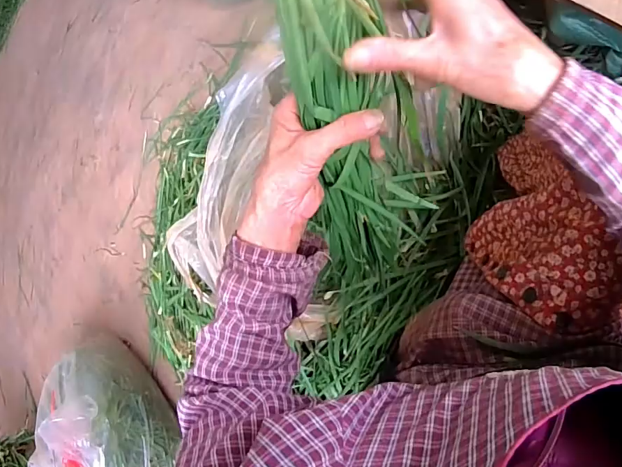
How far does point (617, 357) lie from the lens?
1.047ft

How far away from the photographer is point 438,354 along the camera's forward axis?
1.365 ft

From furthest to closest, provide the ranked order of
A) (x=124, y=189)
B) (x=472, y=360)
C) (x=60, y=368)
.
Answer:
(x=124, y=189) → (x=60, y=368) → (x=472, y=360)

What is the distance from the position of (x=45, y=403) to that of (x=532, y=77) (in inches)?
52.72

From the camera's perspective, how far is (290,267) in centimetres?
35.0

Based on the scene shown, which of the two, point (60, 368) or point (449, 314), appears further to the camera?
point (60, 368)

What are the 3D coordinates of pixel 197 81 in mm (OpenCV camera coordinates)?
(-331, -434, 1157)

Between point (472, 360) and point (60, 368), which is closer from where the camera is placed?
point (472, 360)

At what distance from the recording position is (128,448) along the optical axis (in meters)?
0.825

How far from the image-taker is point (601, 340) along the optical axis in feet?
1.139

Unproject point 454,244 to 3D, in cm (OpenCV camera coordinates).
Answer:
(23.2, 2.0, 67.1)

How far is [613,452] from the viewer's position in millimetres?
173

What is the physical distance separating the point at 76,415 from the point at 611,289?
982 mm

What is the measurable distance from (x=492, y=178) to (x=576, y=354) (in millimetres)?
378

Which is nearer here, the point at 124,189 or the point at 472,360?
the point at 472,360

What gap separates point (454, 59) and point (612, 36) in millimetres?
392

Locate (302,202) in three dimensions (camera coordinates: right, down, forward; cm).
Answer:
(-0.6, -2.4, 32.7)

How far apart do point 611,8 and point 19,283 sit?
2291 millimetres

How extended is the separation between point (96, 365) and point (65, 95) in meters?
1.269

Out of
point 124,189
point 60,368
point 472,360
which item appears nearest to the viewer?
point 472,360

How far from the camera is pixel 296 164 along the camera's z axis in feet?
0.986

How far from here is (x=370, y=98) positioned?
0.998ft

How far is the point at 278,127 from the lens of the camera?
316 mm
